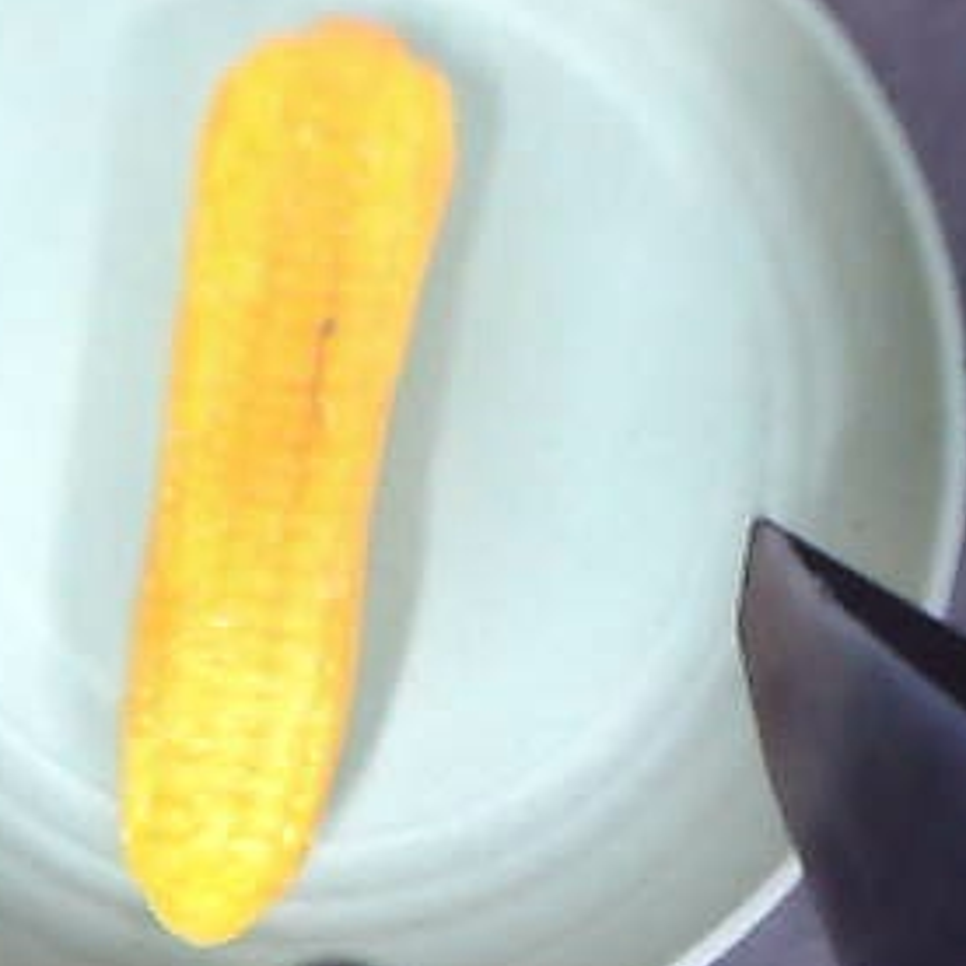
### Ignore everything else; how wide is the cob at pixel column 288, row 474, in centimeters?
3.1cm

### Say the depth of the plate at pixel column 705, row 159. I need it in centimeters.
26.1cm

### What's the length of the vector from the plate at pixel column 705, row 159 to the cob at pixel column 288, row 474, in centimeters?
9.2cm

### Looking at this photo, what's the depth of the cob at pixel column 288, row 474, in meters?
0.221m

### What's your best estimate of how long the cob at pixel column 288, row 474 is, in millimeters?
135mm

